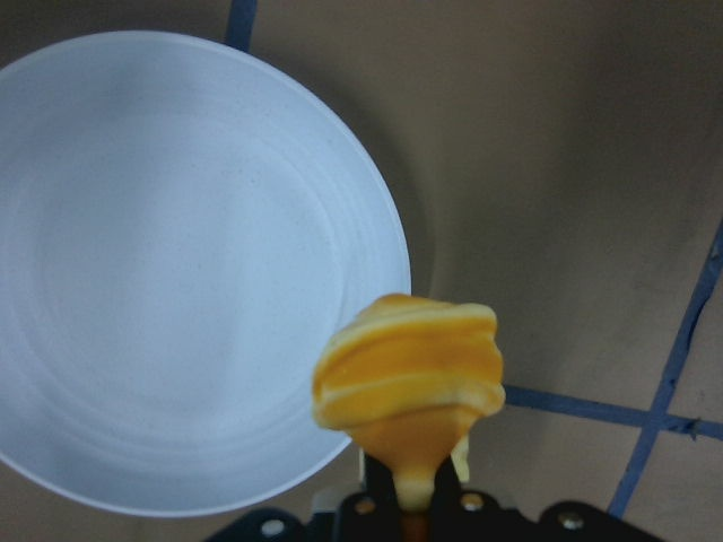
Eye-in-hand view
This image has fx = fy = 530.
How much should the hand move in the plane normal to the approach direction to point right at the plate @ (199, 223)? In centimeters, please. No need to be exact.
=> 8 cm left, 7 cm up
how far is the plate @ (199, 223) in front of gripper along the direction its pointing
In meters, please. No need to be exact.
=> ~0.08 m
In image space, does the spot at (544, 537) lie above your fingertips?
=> no
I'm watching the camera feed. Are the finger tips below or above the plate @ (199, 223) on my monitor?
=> below
